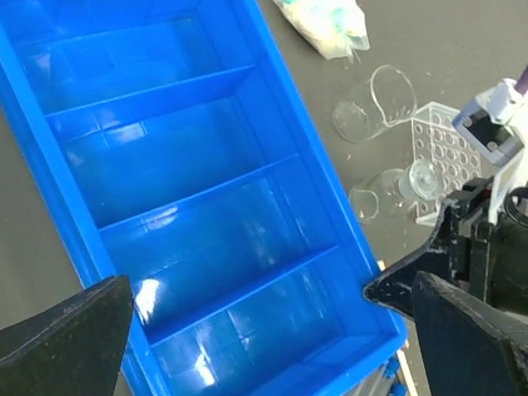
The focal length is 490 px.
Question: If the hand keeps moving straight where it points, how far until the fingertips are level with the blue cap @ column 398, row 392? (in millimeters) Leave out the unit.
Answer: 96

Question: Say whether the arm needs to shift left or right to align with the blue cap @ column 398, row 392.
Answer: right

